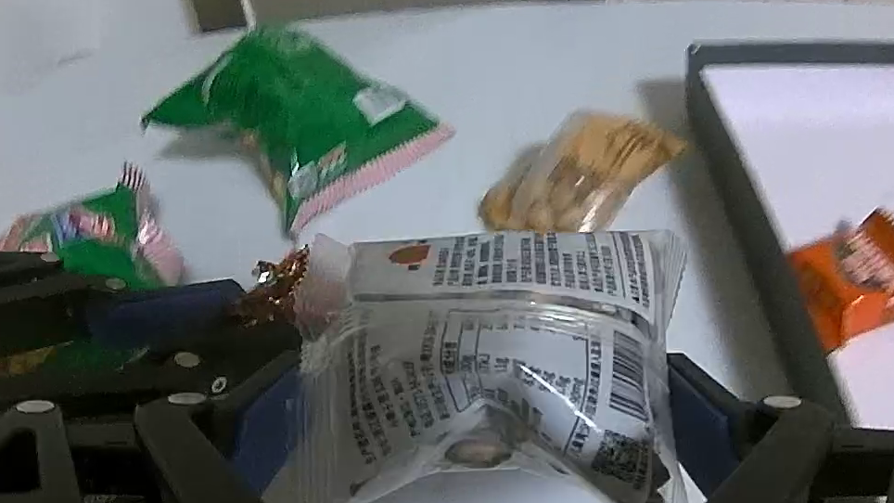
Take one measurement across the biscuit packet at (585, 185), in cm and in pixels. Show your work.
Real size ≈ 4.4 cm
Endpoints: (542, 142), (616, 215)
Size in the image = √((616 - 542)² + (215 - 142)²) = 104 px
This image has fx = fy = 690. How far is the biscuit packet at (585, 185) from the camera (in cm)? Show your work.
Distance from the camera = focal length × real size / size in the image = 690 × 4.4 / 104 = 29.2 cm
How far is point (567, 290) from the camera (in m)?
0.125
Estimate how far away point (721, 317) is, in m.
0.253
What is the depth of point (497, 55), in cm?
42.9
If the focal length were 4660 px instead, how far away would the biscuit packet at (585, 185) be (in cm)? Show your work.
Distance from the camera = focal length × real size / size in the image = 4660 × 4.4 / 104 = 197.2 cm
